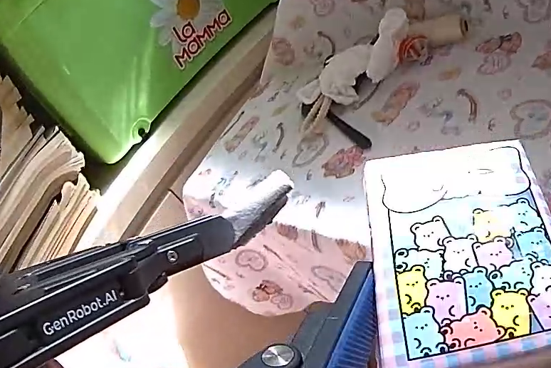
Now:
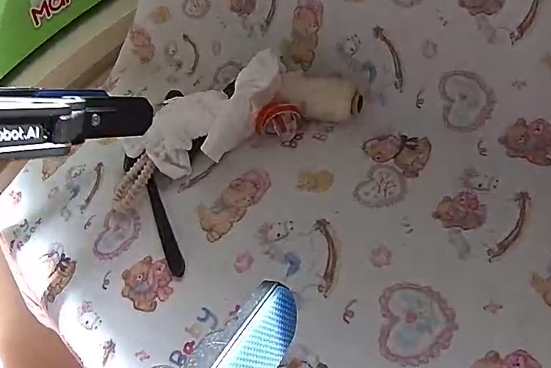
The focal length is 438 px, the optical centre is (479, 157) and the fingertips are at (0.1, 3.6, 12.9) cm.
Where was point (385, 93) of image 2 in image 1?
[481, 17]
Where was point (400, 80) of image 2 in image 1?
[488, 5]
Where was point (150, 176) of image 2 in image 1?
[328, 108]
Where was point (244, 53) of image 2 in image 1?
[371, 25]
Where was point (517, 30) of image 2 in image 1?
out of view
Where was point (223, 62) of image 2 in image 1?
[355, 40]
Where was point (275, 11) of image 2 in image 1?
out of view
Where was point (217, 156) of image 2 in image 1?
[377, 80]
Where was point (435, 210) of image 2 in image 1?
[533, 64]
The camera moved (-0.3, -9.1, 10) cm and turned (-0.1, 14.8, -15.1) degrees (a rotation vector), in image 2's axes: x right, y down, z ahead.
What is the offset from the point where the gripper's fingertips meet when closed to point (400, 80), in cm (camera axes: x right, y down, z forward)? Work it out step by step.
In image 1: (488, 5)
Lens distortion: too large to triangulate
Estimated depth ~ 25.4 cm
Right of the camera = (x - centre x) * depth / focal length = (400 - 479) * 25.4 / 438 = -4.6 cm
Down from the camera = (y - centre y) * depth / focal length = (80 - 157) * 25.4 / 438 = -4.5 cm
From the fingertips = (right, down, depth) - fingertips = (-4.6, -4.5, 25.4) - (0.1, 3.6, 12.9) = (-4.7, -8.1, 12.5) cm
Between the fingers? no
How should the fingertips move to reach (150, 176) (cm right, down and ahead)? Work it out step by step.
In image 1: (328, 108)
Lens distortion: too large to triangulate
Estimated depth ~ 19.1 cm
Right of the camera ~ -18.1 cm
Down from the camera ~ 1.0 cm
From the fingertips = (right, down, depth) - fingertips = (-18.1, 1.0, 19.1) - (0.1, 3.6, 12.9) = (-18.2, -2.6, 6.2) cm
Between the fingers? no
